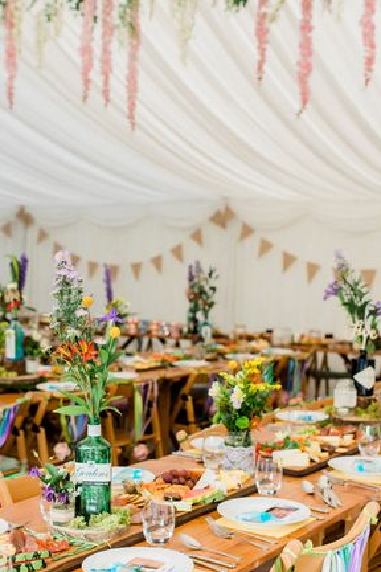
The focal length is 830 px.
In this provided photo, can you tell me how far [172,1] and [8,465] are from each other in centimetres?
299

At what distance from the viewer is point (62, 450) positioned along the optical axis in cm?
270

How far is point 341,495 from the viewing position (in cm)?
277

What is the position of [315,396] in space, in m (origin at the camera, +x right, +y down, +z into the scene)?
(1.34, 1.19, 8.94)

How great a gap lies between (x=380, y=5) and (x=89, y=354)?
3793 millimetres

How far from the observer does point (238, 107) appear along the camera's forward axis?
6.82 m

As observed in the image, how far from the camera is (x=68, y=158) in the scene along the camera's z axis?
29.7 feet

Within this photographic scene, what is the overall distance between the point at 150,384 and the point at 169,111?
2.80m

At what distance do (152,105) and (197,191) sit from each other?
300cm

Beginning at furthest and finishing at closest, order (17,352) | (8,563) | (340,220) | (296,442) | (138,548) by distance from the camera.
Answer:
(340,220) → (17,352) → (296,442) → (138,548) → (8,563)

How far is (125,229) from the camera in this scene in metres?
11.6

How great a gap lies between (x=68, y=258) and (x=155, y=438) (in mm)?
3597

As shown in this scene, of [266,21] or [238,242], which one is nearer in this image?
[266,21]

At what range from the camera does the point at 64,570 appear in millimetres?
2046

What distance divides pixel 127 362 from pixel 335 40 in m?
2.74

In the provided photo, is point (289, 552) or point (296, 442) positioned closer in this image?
point (289, 552)

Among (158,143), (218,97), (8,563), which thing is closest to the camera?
(8,563)

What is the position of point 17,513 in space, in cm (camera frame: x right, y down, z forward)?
(-52, 69, 248)

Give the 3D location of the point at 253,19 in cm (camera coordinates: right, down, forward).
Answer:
(41, -174, 558)

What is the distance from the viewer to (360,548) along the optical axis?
88.8 inches

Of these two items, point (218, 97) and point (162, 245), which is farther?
point (162, 245)

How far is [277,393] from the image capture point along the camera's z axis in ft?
24.8

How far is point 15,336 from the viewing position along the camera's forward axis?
4.97 meters
